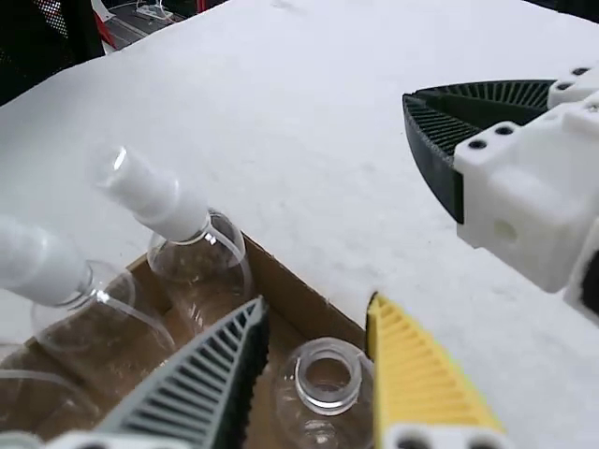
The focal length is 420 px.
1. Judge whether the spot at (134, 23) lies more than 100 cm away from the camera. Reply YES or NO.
YES
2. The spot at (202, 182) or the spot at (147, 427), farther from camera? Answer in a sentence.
In terms of distance to the camera, between the spot at (202, 182) and the spot at (147, 427) the larger belongs to the spot at (202, 182).
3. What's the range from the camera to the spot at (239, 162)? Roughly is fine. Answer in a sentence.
The spot at (239, 162) has a depth from the camera of 34 cm.
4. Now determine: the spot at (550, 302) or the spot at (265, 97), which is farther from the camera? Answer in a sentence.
Measured from the camera, the farther of the spot at (550, 302) and the spot at (265, 97) is the spot at (265, 97).
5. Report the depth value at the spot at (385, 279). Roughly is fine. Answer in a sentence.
The range from the camera to the spot at (385, 279) is 27 cm.
